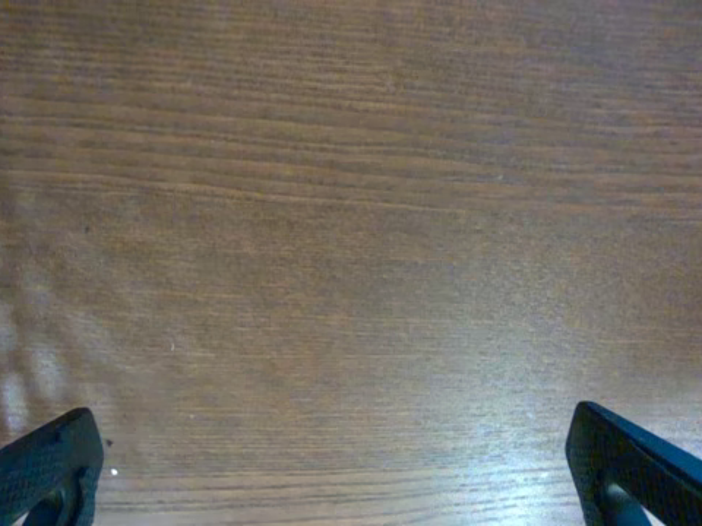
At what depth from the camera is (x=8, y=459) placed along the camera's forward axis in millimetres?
70

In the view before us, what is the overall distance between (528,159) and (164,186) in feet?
0.538

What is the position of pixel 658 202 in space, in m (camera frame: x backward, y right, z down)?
(-0.227, 0.146, -0.029)

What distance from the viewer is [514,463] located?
25.1 cm

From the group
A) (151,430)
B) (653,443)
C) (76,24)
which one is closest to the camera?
(653,443)

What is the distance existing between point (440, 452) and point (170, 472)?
138 mm

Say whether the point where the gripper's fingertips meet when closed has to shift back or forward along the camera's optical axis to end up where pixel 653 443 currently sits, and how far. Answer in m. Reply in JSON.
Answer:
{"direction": "back", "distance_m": 0.020}

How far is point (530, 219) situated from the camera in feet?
0.734

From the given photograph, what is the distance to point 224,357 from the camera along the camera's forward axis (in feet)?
0.742

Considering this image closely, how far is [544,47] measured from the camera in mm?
208

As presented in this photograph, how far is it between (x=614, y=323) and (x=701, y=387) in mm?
63

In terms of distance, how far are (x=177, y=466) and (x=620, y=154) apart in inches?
10.31

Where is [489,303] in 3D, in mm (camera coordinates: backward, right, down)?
(-231, 66, 19)

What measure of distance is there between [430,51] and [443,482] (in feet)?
0.696

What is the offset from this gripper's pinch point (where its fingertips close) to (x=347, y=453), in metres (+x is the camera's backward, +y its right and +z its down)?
(-0.147, 0.001, 0.064)

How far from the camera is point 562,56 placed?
0.209 meters

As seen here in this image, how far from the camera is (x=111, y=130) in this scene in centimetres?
20.1

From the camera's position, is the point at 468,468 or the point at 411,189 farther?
the point at 468,468

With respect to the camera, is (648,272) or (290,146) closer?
(290,146)

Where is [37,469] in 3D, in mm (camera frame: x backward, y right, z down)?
(-74, -51, 33)

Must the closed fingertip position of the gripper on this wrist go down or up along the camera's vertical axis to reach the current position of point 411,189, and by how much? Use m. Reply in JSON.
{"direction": "up", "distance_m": 0.067}

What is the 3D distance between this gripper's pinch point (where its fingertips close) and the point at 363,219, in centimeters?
13.4

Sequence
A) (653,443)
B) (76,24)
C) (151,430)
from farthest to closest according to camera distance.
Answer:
(151,430) > (76,24) > (653,443)

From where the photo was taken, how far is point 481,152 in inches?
8.49

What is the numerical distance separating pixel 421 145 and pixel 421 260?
53mm

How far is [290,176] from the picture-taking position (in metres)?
0.211

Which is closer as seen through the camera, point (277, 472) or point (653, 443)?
point (653, 443)
